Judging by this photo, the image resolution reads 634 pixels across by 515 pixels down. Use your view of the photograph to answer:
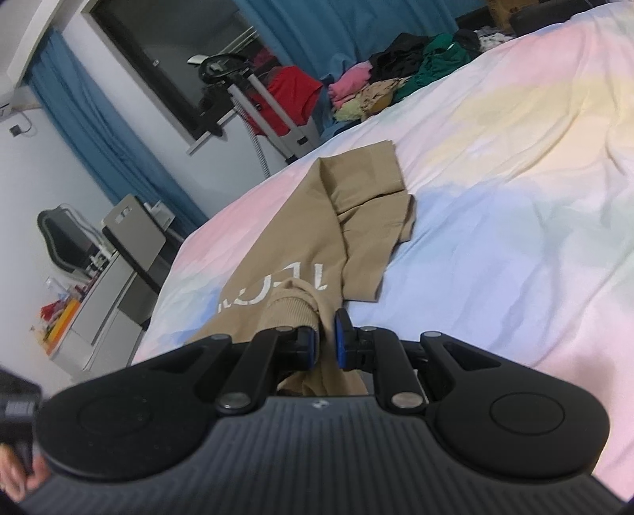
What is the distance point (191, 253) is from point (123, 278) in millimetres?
905

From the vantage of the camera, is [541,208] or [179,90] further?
[179,90]

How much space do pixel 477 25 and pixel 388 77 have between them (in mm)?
750

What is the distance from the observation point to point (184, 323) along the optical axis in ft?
1.445

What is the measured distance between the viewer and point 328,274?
0.952 feet

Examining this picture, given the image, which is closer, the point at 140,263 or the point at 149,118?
the point at 140,263

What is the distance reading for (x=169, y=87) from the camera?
5.015 feet

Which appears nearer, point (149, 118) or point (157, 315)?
point (157, 315)

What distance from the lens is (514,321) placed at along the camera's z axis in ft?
0.552

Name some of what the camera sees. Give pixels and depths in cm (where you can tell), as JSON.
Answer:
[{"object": "red garment", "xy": [289, 95], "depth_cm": 118.4}, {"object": "tan sweatshirt", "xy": [357, 206], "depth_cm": 35.7}, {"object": "ribbed cuff", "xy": [289, 307]}, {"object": "chair", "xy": [137, 231], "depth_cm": 129.5}, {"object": "pastel bed sheet", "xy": [515, 198], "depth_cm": 23.4}]

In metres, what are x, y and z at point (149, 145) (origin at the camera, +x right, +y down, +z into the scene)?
(-1.156, -0.680, 1.652)

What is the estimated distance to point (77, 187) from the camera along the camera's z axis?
4.802 feet

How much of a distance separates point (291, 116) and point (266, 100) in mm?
139

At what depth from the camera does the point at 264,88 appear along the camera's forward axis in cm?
114.0

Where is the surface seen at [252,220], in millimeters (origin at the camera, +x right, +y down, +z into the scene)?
(-136, -53, 563)

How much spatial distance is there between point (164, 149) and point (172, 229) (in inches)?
21.39

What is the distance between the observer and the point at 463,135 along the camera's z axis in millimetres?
347

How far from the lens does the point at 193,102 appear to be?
1613 millimetres
